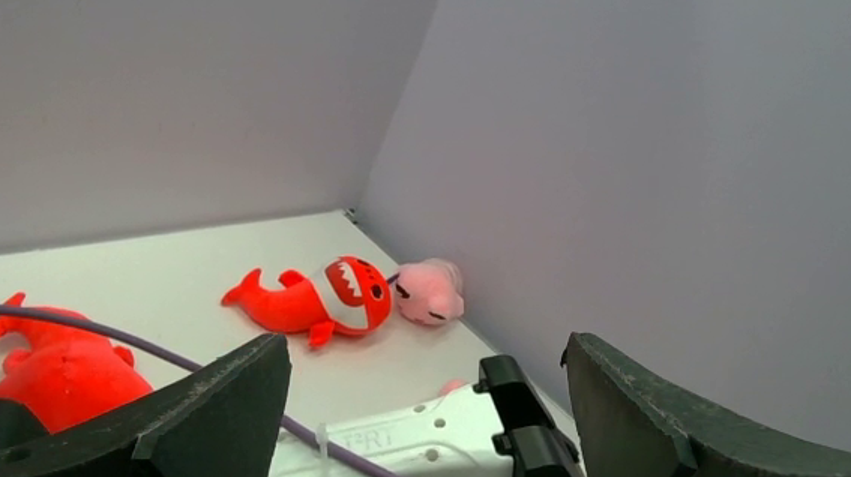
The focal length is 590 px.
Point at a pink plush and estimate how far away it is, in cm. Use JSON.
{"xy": [427, 285], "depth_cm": 89.5}
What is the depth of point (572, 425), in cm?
90.5
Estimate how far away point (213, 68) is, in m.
0.76
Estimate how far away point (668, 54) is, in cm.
76.4
